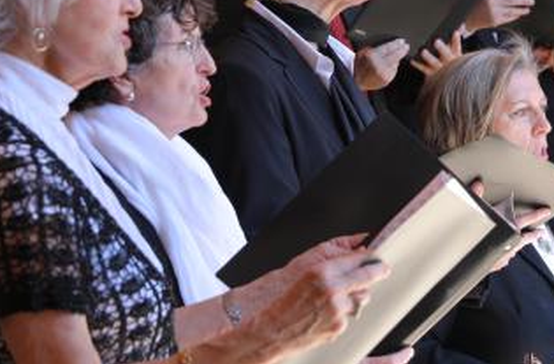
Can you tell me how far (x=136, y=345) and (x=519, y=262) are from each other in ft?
4.63

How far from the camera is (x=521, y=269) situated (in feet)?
10.1

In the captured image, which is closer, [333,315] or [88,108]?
[333,315]

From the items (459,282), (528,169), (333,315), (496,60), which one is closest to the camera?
(333,315)

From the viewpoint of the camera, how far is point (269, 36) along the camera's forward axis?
2943mm

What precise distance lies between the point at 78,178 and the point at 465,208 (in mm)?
438

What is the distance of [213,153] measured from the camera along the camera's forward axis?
282cm

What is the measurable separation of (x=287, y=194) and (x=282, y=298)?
1092 millimetres

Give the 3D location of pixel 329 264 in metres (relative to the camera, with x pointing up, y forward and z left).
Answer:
(-0.08, 1.71, -0.05)

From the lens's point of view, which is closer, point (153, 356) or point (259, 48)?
point (153, 356)

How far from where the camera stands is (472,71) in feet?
10.1

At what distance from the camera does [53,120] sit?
1829mm

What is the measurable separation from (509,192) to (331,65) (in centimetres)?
49

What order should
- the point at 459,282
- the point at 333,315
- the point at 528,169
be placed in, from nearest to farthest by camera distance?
the point at 333,315 → the point at 459,282 → the point at 528,169

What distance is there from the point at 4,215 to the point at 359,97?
1390mm

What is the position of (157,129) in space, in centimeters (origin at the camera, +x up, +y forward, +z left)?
(8, 246, 17)

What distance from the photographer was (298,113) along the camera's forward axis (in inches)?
113

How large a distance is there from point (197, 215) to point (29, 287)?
711mm

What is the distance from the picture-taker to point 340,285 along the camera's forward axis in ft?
5.51

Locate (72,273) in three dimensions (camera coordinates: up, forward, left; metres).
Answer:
(-0.09, 1.70, 0.20)

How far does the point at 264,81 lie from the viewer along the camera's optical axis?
9.33 feet

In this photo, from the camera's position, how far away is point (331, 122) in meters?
2.94

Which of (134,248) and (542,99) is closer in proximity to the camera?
(134,248)
